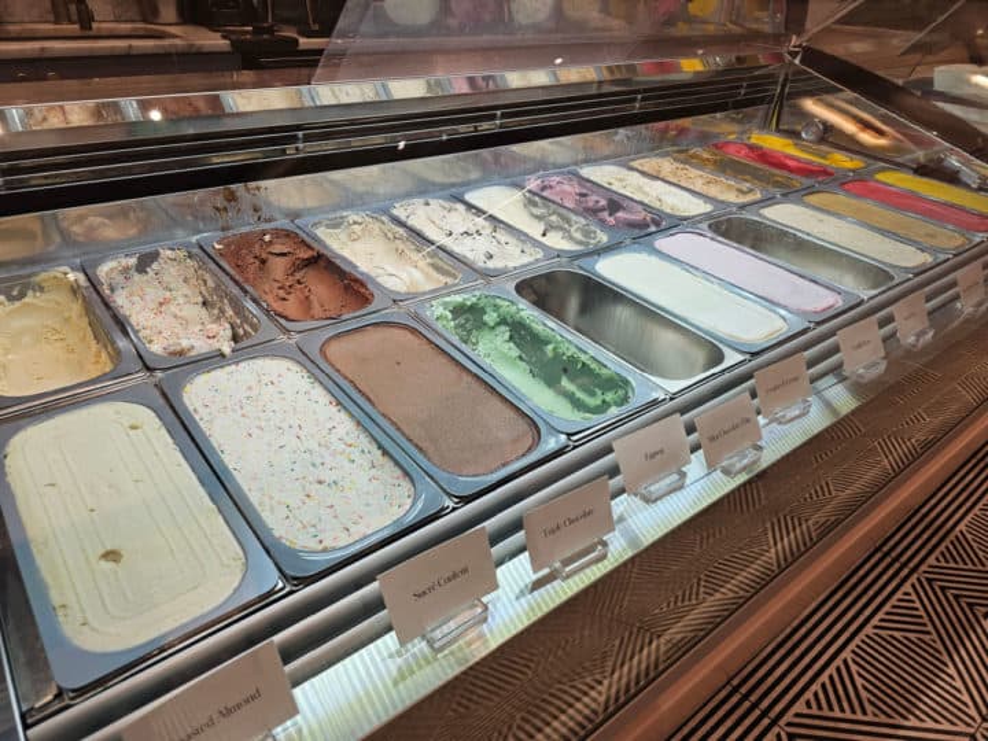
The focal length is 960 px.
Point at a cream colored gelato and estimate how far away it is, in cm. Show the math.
Pixel: (118, 526)
Edge pixels: (55, 416), (179, 625)
Apparent size = sqrt((179 - 55)^2 + (625 - 416)^2) = 243 px
Actual size: about 20.2 cm
Depth = focal length * actual size / apparent size = 960 * 20.2 / 243 = 79.8 cm
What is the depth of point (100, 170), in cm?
103.6
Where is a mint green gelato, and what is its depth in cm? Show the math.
Pixel: (533, 357)
Edge pixels: (438, 299), (619, 408)
Apparent size = sqrt((619 - 438)^2 + (408 - 299)^2) = 211 px
Actual size: about 24.6 cm
Depth = focal length * actual size / apparent size = 960 * 24.6 / 211 = 111.9 cm
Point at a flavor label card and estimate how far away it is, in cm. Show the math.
Pixel: (438, 583)
Edge pixels: (390, 615), (490, 549)
Apparent size = sqrt((490 - 390)^2 + (615 - 549)^2) = 120 px
Actual size: about 9.6 cm
Depth = focal length * actual size / apparent size = 960 * 9.6 / 120 = 76.8 cm
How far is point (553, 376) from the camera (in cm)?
111.0
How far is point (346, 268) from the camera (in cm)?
117.5
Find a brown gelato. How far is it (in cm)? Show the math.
Pixel: (432, 398)
Edge pixels: (339, 335), (520, 456)
Apparent size = sqrt((520 - 339)^2 + (456 - 335)^2) = 218 px
Actual size: about 22.7 cm
Depth = focal length * actual size / apparent size = 960 * 22.7 / 218 = 100.0 cm
